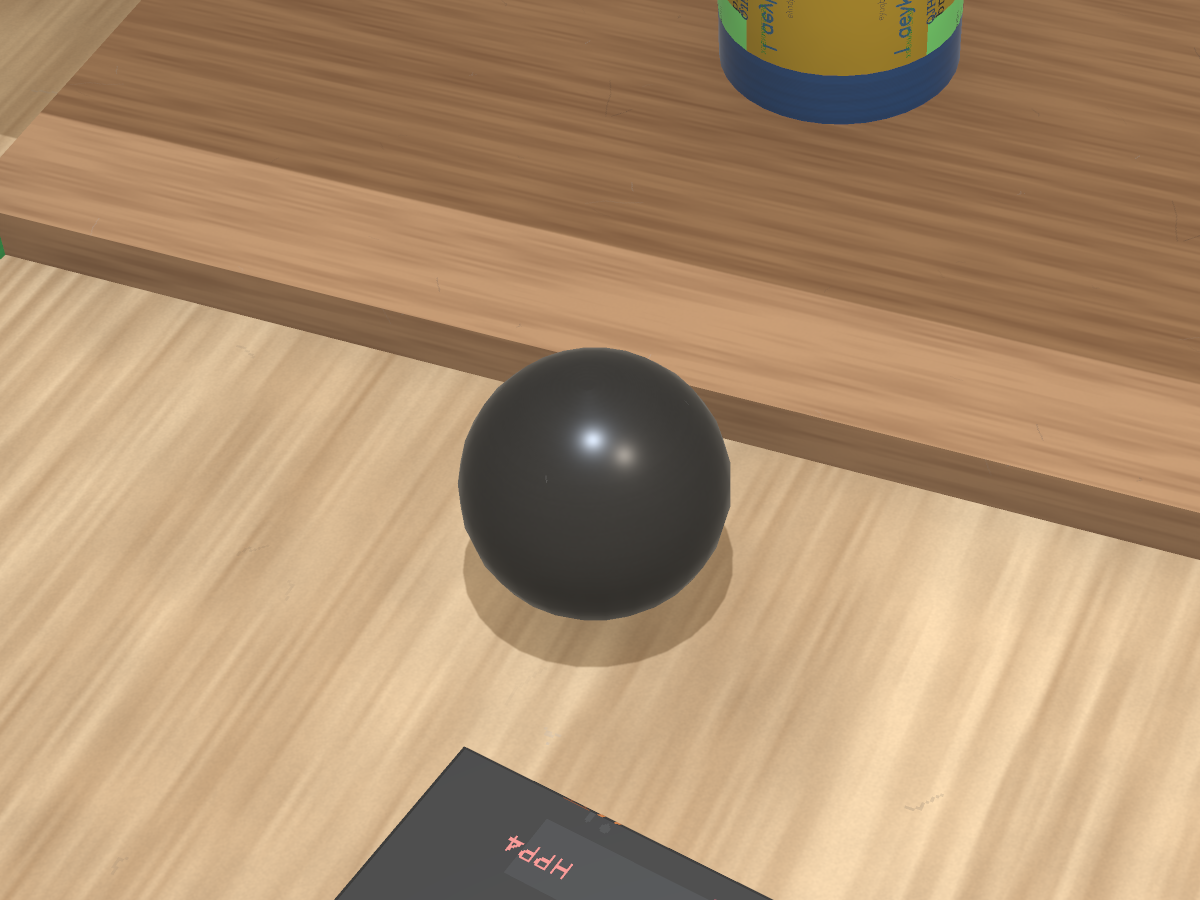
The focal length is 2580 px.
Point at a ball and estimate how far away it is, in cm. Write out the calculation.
Location: (594, 484)
Opposite edges: (458, 483), (730, 483)
Size in pixels = 730 − 458 = 272 px
Real size ≈ 5.5 cm
Depth = focal length × real size ÷ size in pixels = 2580 × 5.5 ÷ 272 = 52.2 cm
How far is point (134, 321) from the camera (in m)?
0.622
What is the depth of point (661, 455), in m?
0.511
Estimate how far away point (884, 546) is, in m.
0.558
